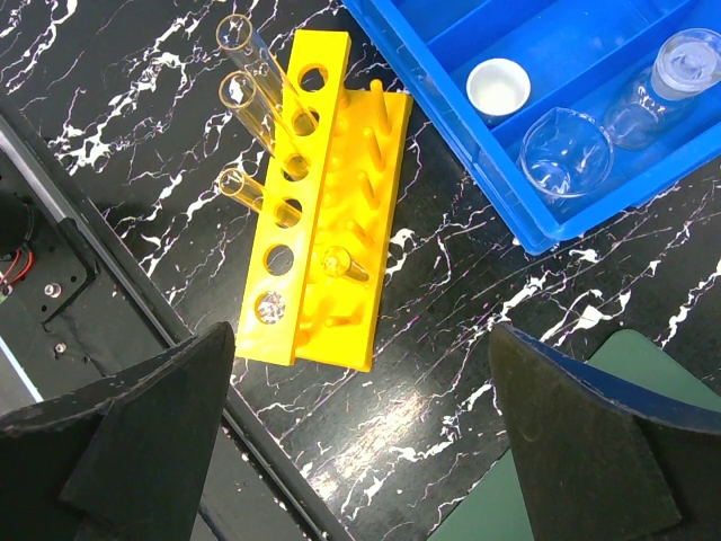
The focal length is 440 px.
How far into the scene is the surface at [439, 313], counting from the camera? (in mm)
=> Roughly 356 mm from the viewpoint.
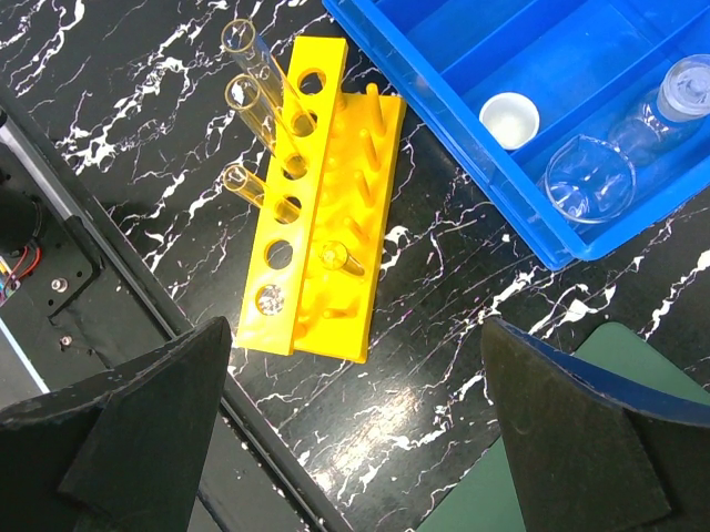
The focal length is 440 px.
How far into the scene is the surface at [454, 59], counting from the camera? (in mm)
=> Roughly 386 mm from the viewpoint.
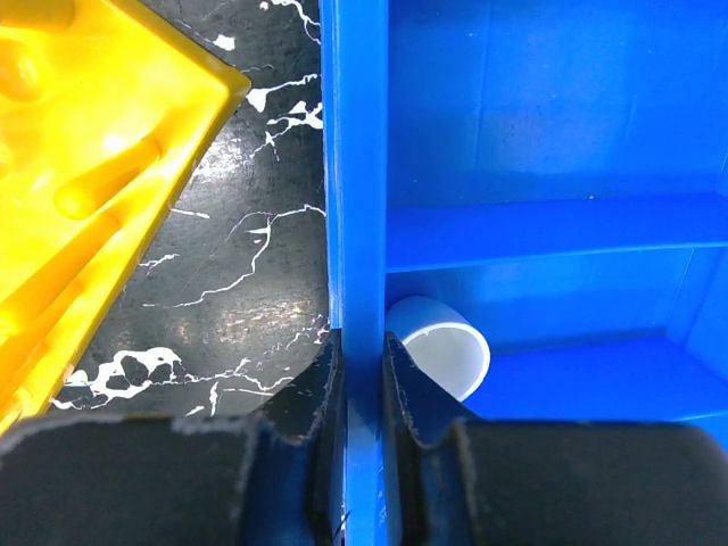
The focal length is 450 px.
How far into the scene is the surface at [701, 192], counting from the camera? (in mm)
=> Roughly 203 mm from the viewpoint.
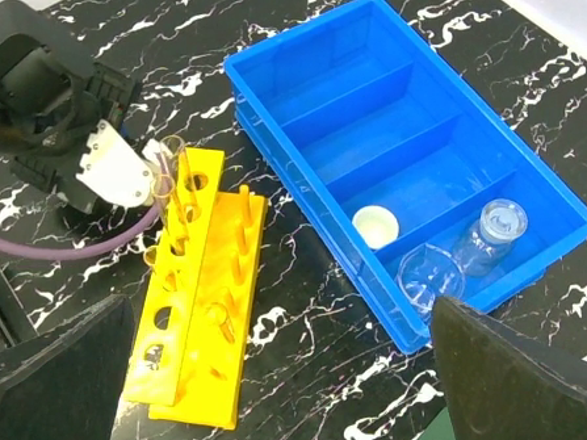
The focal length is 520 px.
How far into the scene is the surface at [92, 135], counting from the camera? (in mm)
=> Roughly 445 mm from the viewpoint.
